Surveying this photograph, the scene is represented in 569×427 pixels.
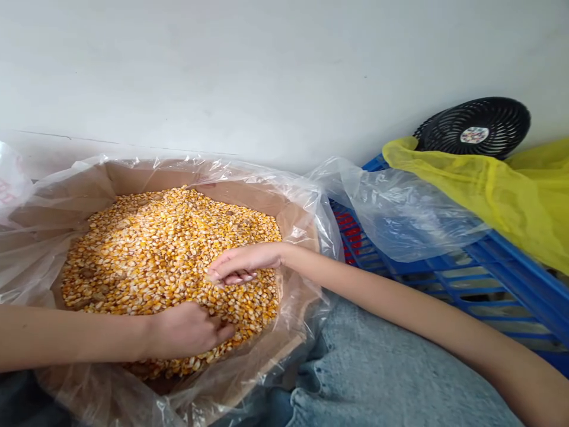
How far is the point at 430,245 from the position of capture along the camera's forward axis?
33.8cm

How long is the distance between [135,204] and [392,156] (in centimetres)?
50.9

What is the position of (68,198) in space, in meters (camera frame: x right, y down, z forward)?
(-0.348, -0.035, 0.209)

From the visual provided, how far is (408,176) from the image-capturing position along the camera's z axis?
1.290 ft

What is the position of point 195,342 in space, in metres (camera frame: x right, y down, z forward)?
(-0.095, 0.192, 0.189)

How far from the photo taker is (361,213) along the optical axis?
1.167 feet

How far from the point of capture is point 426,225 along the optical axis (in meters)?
0.356

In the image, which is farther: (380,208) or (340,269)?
(380,208)

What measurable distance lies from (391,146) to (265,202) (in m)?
0.248

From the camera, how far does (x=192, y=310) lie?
0.208 m

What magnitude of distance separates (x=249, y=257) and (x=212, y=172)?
27.3 cm

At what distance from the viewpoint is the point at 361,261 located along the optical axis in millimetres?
493

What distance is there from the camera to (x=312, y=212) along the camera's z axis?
0.356 m

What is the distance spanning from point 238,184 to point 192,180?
0.372ft

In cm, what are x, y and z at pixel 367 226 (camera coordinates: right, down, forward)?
(11.5, 2.5, 34.4)

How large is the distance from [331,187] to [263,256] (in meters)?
0.221

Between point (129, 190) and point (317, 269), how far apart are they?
424mm

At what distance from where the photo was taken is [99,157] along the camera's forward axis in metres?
0.244

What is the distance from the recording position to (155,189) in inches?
15.13
